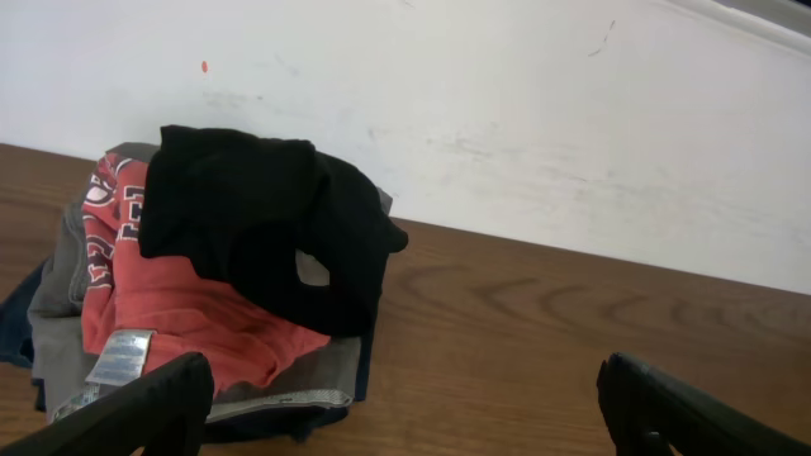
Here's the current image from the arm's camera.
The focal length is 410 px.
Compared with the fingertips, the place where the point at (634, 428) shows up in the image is lower.
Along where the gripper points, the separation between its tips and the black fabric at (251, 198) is 17.9 cm.
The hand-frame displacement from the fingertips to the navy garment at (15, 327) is 31.9 cm to the left, 14.6 cm down and 19.1 cm forward.
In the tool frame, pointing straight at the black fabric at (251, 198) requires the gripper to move down.
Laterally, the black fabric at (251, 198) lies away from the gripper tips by 10.2 cm to the left.
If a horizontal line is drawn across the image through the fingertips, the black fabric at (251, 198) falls above it.
